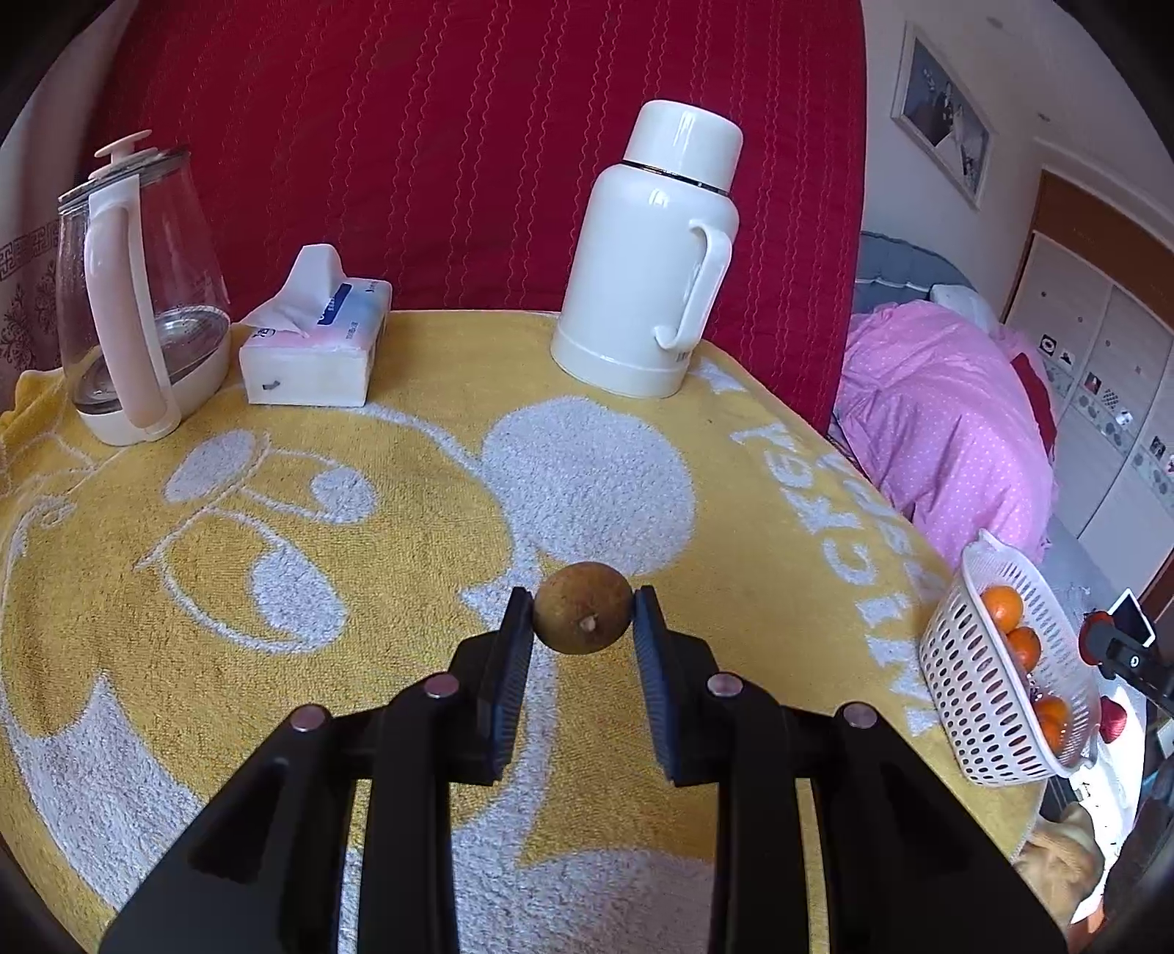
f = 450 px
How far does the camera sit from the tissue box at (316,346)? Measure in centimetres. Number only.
24.0
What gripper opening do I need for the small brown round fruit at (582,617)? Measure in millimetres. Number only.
26
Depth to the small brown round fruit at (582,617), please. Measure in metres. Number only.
0.113
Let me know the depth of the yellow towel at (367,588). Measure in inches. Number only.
7.1
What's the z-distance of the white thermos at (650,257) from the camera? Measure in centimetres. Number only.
29.5
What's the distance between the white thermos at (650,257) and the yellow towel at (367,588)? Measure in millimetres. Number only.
279
